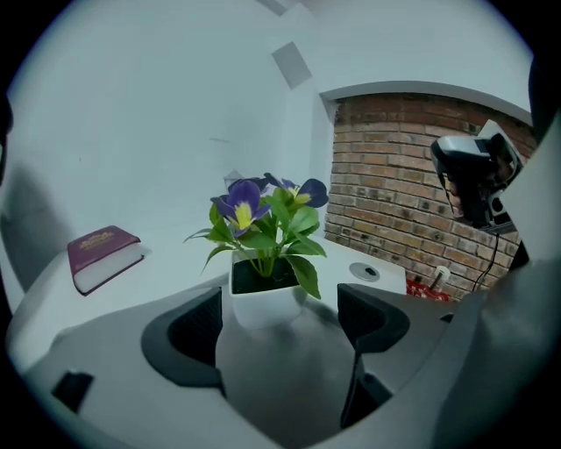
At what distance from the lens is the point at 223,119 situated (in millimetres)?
388

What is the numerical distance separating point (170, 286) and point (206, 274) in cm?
6.2

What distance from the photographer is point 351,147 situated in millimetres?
591

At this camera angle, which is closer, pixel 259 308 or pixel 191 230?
pixel 259 308

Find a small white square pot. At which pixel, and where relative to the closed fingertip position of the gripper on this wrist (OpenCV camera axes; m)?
(262, 302), offset (-0.023, 0.009, -0.014)

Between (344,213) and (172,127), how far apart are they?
0.830 meters

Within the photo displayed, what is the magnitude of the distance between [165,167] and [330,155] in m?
0.753

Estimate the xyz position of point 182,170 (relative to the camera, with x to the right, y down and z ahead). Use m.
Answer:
(-0.317, -0.172, 0.353)

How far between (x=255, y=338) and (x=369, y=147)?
0.793 meters

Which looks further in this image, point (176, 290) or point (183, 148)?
point (183, 148)

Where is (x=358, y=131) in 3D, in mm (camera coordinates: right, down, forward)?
(396, -474, 546)

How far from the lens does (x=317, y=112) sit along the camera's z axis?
1.723 feet

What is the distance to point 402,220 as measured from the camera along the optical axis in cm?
48.6

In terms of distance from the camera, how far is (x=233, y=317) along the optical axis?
120mm

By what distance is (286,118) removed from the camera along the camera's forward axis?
1.867 ft

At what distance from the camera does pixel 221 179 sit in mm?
453

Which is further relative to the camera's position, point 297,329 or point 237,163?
point 237,163

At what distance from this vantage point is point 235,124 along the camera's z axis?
1.391ft
